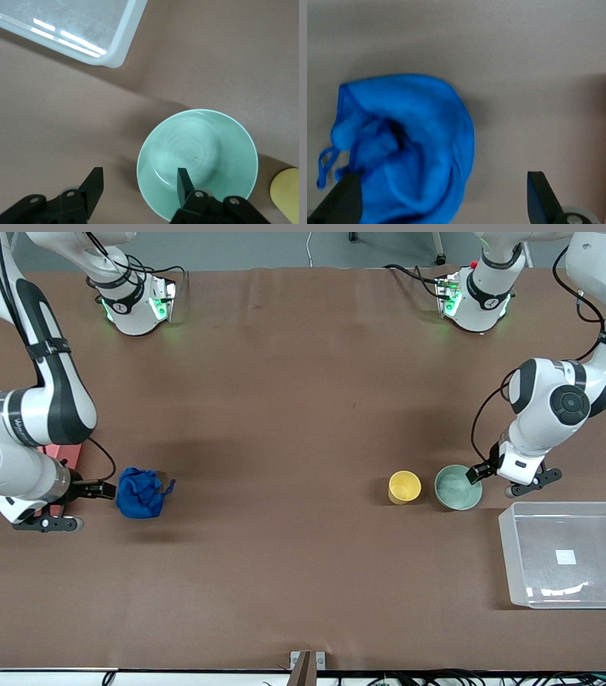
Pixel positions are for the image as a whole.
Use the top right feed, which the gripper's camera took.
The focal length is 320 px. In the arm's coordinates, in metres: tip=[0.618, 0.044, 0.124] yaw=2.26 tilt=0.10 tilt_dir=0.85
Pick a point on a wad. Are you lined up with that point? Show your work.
Wad: at (442, 199)
Where the gripper would land: (448, 109)
Offset right in the image ≈ -0.007 m
Offset up in the image ≈ -0.068 m
Image right, in the arm's axes = (cos(yaw), sin(yaw)) = (cos(2.26), sin(2.26)) = (-0.636, 0.772)
Image up, in the arm's axes = (-sin(yaw), cos(yaw)) = (-0.772, -0.636)
Move = offset right × image right + offset up × image up = -0.007 × (-0.636, 0.772) + (-0.068) × (-0.772, -0.636) = (0.057, 0.038) m
New position = tip + move = (0.618, 0.044) + (0.057, 0.038) = (0.675, 0.082) m
Length of the move = √(0.057² + 0.038²) = 0.069 m
Lined up (within 0.02 m)? 0.069 ≥ 0.02, so no
